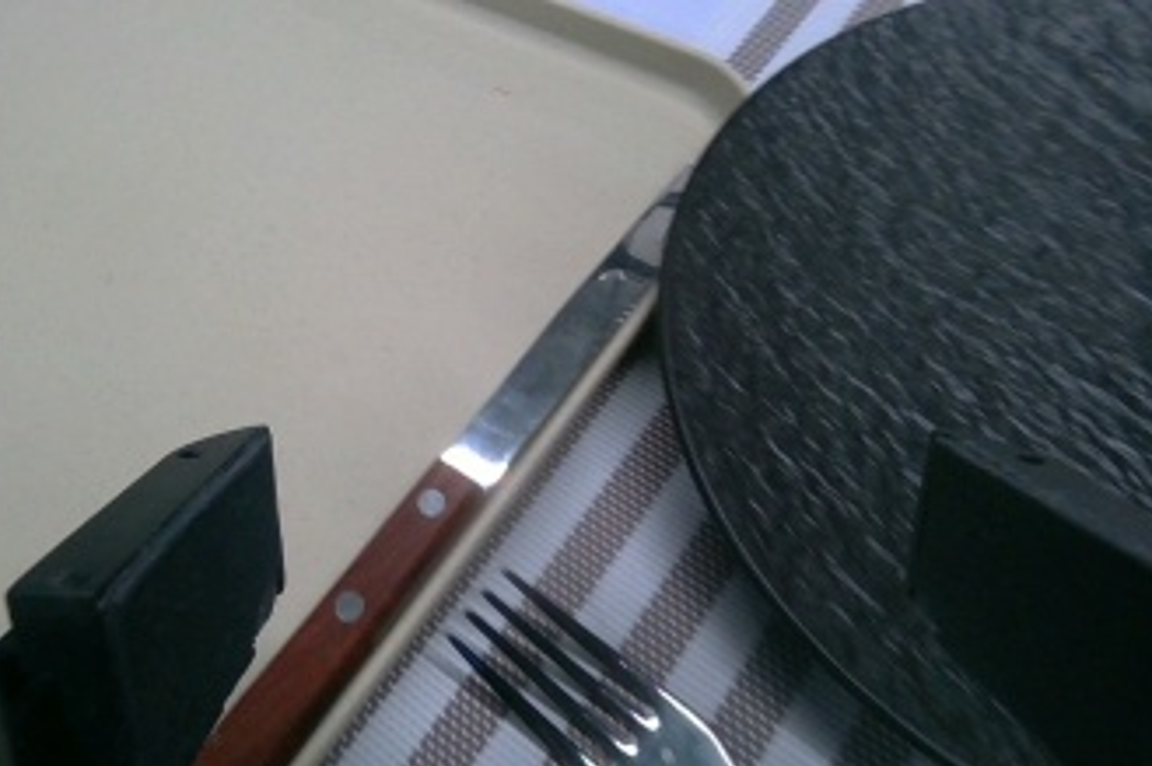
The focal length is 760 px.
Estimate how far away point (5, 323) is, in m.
0.213
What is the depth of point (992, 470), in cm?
8.2
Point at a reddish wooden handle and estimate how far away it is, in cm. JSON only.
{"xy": [271, 725], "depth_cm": 14.8}
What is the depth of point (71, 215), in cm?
22.8
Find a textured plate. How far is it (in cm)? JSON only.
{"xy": [964, 260], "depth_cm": 17.8}
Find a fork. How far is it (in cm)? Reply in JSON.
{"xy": [646, 757], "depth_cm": 15.0}
